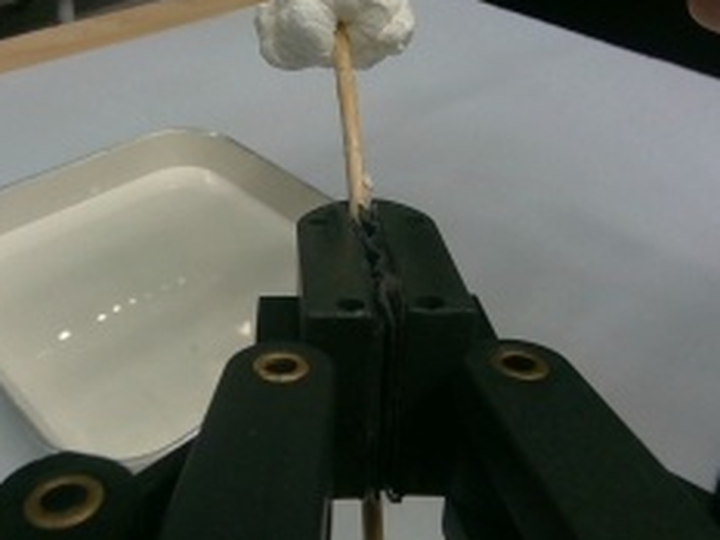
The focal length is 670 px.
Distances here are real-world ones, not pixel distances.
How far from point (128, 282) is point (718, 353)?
0.760 feet

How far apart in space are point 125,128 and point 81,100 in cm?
4.1

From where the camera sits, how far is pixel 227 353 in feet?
0.783

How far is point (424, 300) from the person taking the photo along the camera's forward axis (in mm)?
83

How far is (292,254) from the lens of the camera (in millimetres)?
284

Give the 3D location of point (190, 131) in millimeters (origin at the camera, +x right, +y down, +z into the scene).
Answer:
(-83, -68, 319)

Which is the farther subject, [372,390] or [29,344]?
[29,344]

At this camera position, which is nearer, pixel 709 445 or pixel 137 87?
pixel 709 445

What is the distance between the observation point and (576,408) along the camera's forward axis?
0.069m

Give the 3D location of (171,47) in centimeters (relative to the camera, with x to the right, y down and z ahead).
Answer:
(-12.7, -15.0, 43.4)

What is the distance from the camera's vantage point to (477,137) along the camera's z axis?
38.4 centimetres

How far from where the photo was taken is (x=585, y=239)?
32.1cm

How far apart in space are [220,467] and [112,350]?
0.192 metres

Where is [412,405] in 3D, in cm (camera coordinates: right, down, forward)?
(0.6, 1.6, 8.3)

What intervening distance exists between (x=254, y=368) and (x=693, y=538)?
0.042 metres

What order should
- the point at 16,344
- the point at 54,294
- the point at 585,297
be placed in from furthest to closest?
the point at 585,297 > the point at 54,294 > the point at 16,344

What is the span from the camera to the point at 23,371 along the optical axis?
221mm

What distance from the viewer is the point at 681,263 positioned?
31.5 cm

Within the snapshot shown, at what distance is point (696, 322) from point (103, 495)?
27.7cm

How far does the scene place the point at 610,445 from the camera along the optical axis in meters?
0.064

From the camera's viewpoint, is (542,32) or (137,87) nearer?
(137,87)

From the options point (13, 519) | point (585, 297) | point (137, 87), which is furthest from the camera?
point (137, 87)

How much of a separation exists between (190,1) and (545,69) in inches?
11.47
